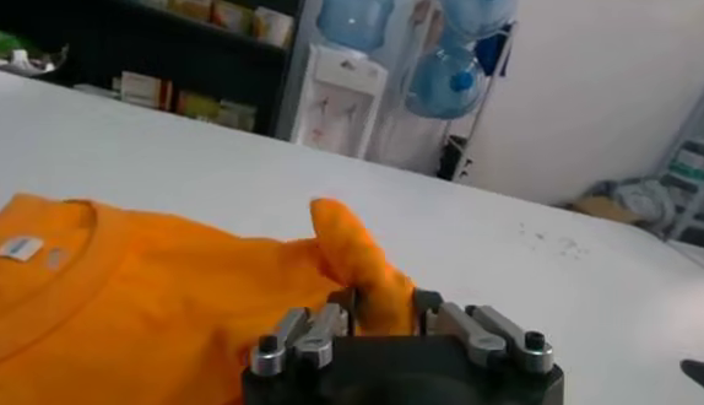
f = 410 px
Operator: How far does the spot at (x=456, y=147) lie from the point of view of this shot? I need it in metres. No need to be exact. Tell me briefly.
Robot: The spot at (x=456, y=147) sits about 1.8 metres away.
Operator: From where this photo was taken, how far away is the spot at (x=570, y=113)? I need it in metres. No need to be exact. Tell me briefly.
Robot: The depth is 2.0 metres.
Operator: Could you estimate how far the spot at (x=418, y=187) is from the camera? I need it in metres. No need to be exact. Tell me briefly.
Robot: Roughly 0.6 metres from the viewpoint.
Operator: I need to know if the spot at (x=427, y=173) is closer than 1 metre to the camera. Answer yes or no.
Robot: no
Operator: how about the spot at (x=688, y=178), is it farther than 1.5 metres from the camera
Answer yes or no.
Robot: yes
